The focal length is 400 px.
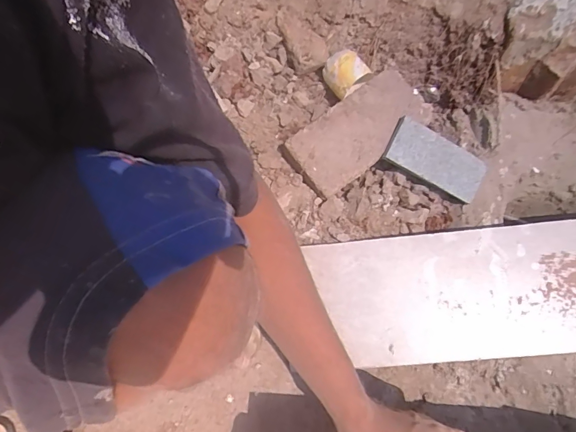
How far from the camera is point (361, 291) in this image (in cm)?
54.6

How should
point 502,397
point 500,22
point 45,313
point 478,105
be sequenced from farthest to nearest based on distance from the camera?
point 478,105, point 500,22, point 502,397, point 45,313

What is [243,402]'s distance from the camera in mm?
530

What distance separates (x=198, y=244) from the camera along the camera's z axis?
0.17m

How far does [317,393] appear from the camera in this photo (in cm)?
38.0

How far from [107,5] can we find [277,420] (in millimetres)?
494

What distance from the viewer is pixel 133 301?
13.3 centimetres

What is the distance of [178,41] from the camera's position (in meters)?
0.20

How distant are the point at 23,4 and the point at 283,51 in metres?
0.56

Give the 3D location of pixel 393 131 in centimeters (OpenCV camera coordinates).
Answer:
(15.4, -12.3, 58.6)

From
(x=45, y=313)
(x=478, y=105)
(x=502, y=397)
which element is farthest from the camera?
(x=478, y=105)

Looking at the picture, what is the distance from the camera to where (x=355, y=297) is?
0.54 metres

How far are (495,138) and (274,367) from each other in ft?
1.53

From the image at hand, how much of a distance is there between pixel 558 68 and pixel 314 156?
0.40m

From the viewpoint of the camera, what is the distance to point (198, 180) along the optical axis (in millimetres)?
204

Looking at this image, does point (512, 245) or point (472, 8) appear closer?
point (512, 245)

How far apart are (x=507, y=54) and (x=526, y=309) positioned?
37.8 cm

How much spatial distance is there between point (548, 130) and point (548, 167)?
0.208 feet

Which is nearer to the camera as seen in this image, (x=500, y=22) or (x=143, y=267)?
(x=143, y=267)

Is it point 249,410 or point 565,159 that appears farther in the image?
point 565,159

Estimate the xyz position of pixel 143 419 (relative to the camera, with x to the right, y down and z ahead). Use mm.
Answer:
(-188, 264, 524)

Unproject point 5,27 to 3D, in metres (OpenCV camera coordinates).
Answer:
(-0.091, -0.061, 0.130)

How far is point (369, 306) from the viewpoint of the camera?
542mm
